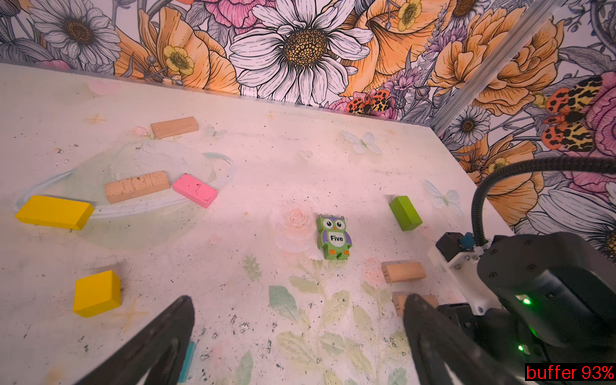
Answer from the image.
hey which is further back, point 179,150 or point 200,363 point 179,150
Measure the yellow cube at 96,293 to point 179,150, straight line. 0.237 m
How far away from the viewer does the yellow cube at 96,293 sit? 0.221 m
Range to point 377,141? 0.607 m
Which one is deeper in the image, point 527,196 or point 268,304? point 527,196
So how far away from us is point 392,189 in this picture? 0.503 m
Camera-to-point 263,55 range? 0.515 m
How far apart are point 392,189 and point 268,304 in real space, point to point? 0.363 m
